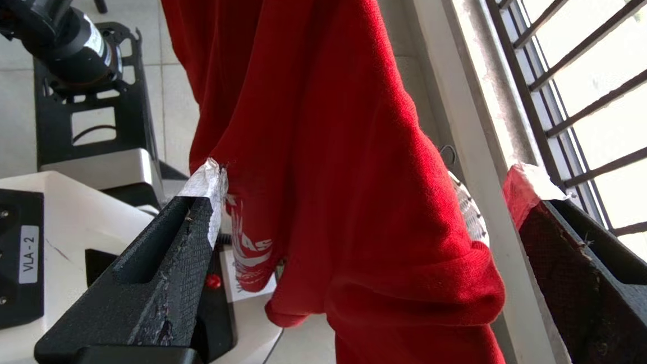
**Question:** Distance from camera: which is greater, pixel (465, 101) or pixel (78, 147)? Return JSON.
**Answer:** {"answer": "pixel (465, 101)"}

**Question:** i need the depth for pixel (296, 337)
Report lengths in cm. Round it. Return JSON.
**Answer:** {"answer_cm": 93}

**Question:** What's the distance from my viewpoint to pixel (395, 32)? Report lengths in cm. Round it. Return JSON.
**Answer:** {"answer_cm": 132}

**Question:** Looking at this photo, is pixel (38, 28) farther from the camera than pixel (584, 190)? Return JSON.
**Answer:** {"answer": false}

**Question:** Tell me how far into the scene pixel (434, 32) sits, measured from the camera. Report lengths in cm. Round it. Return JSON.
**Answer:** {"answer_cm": 115}

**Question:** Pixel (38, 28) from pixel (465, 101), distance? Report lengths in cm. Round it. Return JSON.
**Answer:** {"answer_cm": 95}

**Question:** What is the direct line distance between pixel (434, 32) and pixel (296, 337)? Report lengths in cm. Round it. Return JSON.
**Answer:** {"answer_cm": 100}

